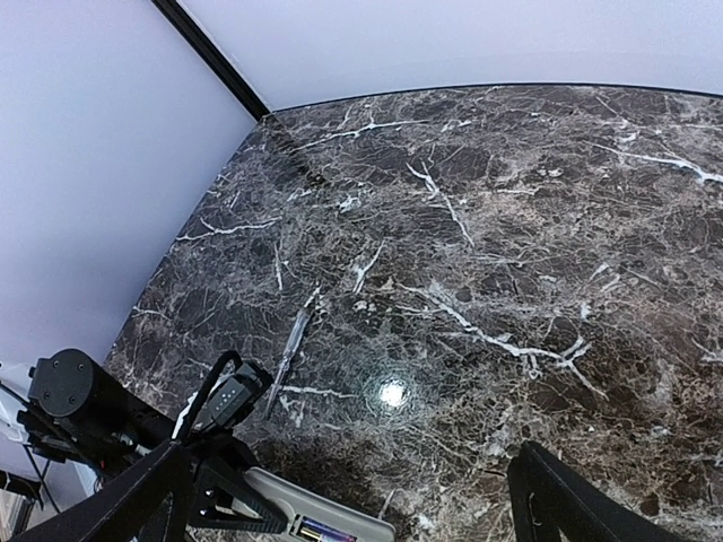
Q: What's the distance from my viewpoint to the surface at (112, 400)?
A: 25.1 centimetres.
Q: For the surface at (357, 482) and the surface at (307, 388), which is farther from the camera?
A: The surface at (307, 388).
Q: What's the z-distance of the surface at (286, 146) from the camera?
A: 68.6 centimetres.
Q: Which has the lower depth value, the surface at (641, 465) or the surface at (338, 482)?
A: The surface at (641, 465).
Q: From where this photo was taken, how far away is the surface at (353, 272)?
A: 43.9 centimetres.
